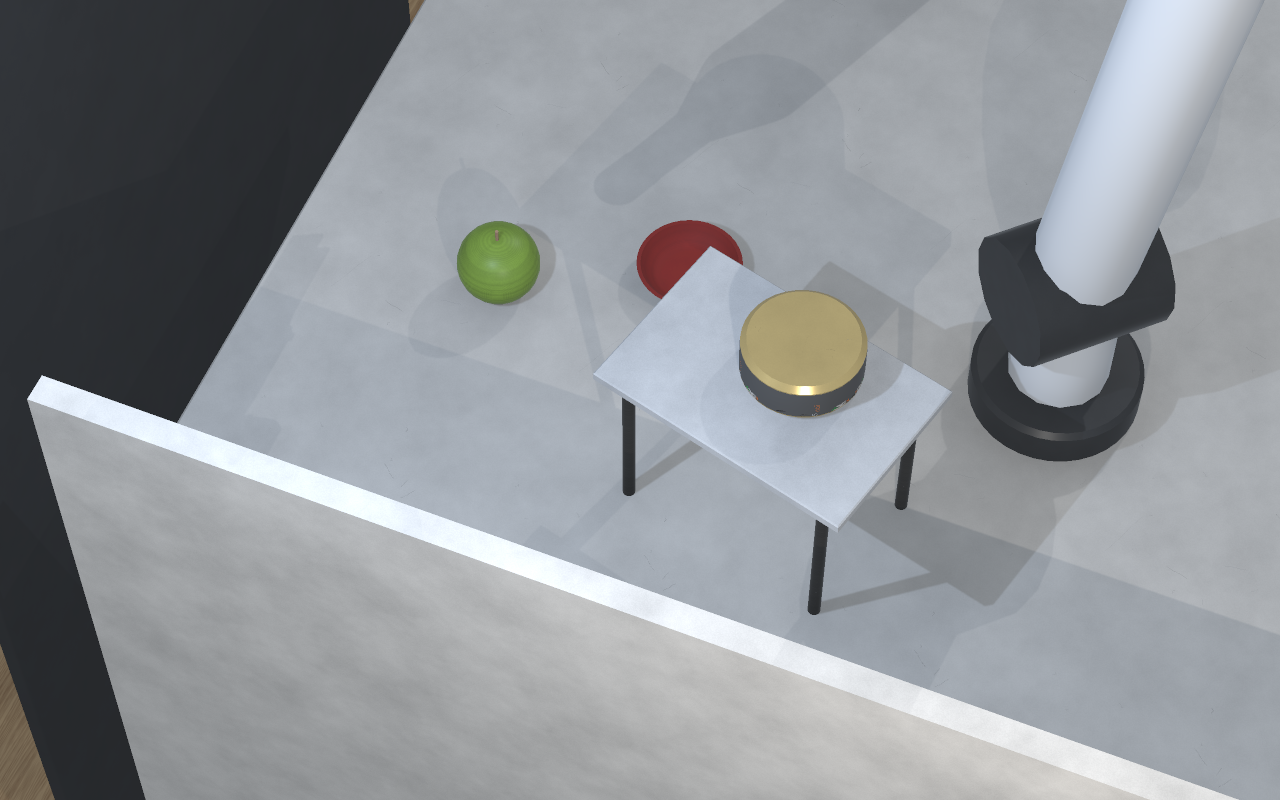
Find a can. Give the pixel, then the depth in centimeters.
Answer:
(802, 353), 205.4 centimeters

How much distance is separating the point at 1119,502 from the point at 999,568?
0.104 meters

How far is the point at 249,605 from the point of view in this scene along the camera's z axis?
83.29 inches

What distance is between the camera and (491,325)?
90.09 inches

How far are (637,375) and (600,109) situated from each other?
0.379 meters

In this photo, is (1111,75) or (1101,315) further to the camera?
(1101,315)

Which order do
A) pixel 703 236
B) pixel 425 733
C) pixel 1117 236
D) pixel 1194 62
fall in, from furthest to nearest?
pixel 703 236 > pixel 425 733 > pixel 1117 236 > pixel 1194 62

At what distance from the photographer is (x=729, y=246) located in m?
2.311

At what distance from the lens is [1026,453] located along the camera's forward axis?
2219 millimetres

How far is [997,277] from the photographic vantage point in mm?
2133

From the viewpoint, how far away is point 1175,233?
7.663ft

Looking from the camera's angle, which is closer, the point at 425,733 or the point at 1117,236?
the point at 1117,236

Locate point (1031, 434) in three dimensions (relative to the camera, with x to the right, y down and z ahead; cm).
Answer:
(27.7, 2.4, 219.8)

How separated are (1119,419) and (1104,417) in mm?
11

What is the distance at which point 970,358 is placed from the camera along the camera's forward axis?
2273 millimetres

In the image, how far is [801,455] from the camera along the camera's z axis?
6.729 ft

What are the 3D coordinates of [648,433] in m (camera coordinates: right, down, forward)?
(0.006, 0.024, 2.236)

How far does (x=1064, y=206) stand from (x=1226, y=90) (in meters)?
0.451
